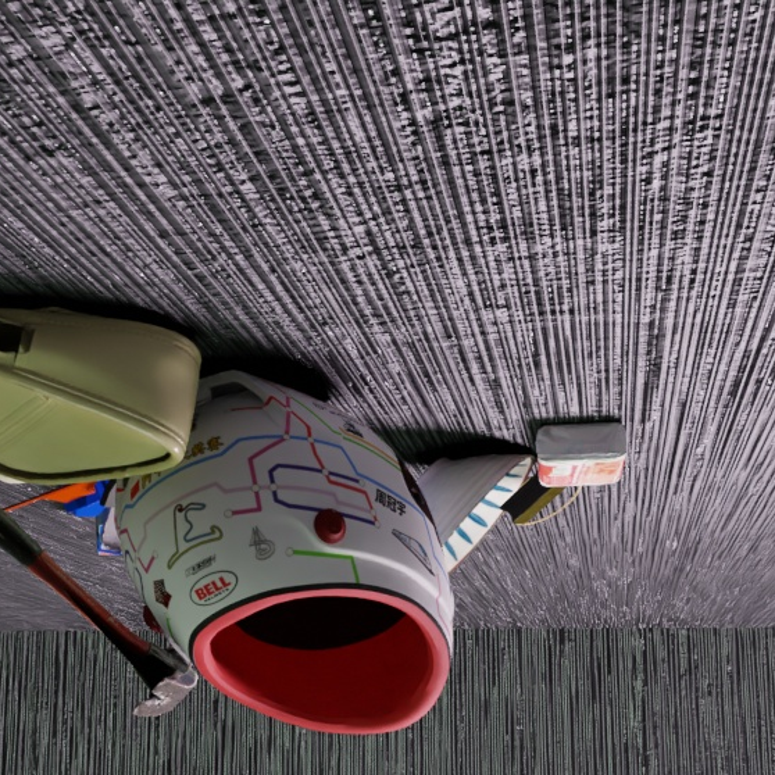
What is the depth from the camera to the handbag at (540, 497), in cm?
131.8
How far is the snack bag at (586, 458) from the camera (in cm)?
116.9
